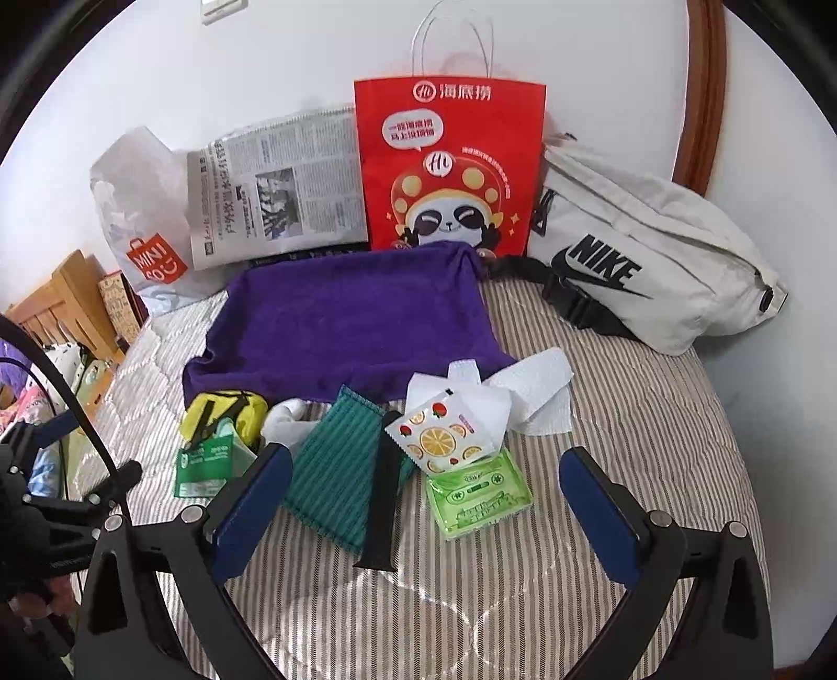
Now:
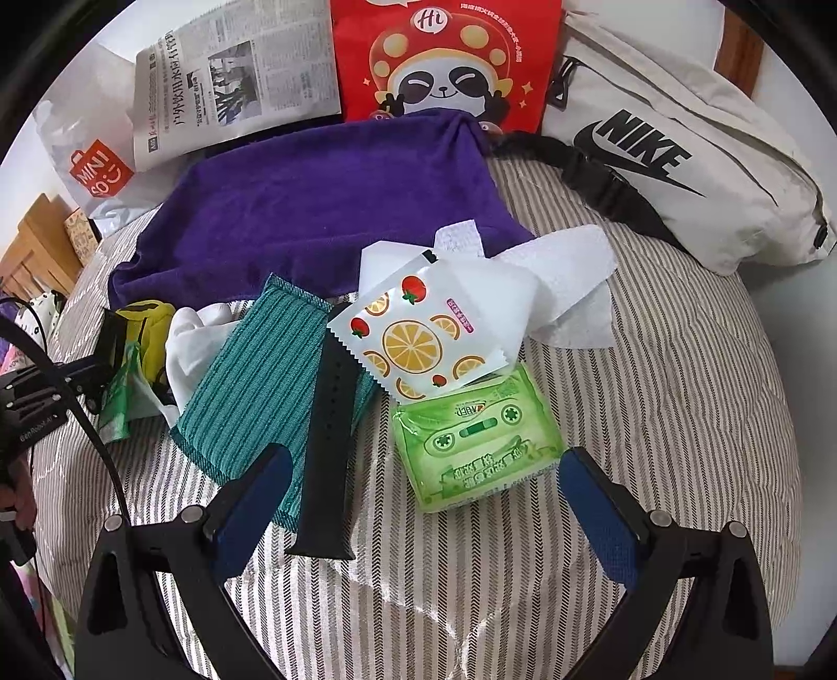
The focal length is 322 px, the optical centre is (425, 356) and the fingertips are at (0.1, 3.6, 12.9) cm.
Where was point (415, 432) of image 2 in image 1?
[440, 491]
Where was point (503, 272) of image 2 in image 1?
[492, 396]
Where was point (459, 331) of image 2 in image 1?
[465, 433]
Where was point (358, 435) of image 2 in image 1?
[402, 495]
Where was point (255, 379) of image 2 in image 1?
[335, 458]
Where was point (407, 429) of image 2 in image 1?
[435, 489]
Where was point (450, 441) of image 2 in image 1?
[461, 495]
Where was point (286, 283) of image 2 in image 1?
[353, 393]
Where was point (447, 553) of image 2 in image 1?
[461, 566]
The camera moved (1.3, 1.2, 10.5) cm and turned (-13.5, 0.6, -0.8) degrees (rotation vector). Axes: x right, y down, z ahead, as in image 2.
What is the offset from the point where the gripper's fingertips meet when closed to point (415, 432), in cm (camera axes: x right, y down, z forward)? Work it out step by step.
Same point in image 1: (440, 491)
Lens distortion: too large to triangulate
Depth ≈ 14.4 cm
Right of the camera = (x − centre x) × depth ÷ focal length = (415 − 425) × 14.4 ÷ 322 = -0.4 cm
Down from the camera = (y − centre y) × depth ÷ focal length = (432 − 356) × 14.4 ÷ 322 = 3.4 cm
From the fingertips = (right, down, depth) − fingertips = (-0.4, 3.4, 14.4) − (0.1, 3.6, 12.9) = (-0.5, -0.2, 1.5) cm
If I closed now, would that point be between the fingertips? maybe
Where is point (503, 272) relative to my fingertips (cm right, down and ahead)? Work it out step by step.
Same point in image 1: (492, 396)
Lens distortion: too large to triangulate
Depth ≈ 14.6 cm
Right of the camera ≈ 3.7 cm
Down from the camera ≈ -4.0 cm
From the fingertips = (right, down, depth) − fingertips = (3.7, -4.0, 14.6) − (0.1, 3.6, 12.9) = (3.6, -7.6, 1.7) cm
If I closed now, would that point be between the fingertips? no
